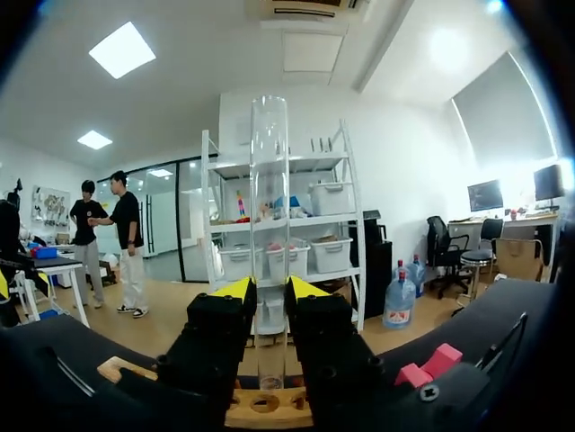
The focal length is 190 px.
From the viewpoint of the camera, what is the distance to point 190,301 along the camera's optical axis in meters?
2.199

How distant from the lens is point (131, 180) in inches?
135.56

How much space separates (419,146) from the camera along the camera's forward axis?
69.27 inches

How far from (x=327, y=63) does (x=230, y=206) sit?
1811 millimetres

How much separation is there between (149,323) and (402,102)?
4.044 meters

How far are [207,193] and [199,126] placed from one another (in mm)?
1998

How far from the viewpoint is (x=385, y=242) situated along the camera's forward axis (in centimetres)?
148.4

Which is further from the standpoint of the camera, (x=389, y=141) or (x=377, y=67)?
(x=389, y=141)

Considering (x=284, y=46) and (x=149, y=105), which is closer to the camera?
(x=284, y=46)

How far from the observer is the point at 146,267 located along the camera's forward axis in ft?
10.737

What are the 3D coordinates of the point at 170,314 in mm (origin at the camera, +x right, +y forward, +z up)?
(-1235, 1722, -1229)

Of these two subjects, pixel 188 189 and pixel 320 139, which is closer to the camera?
pixel 320 139

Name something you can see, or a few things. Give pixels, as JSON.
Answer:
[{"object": "wooden test tube rack", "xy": [260, 407]}]

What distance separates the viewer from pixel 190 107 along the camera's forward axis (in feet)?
7.103

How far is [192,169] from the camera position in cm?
328.9

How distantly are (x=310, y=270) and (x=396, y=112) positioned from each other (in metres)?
2.149

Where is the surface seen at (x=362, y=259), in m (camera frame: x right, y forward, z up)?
(0.652, 1.290, -0.377)

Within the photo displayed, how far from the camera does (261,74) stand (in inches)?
67.05
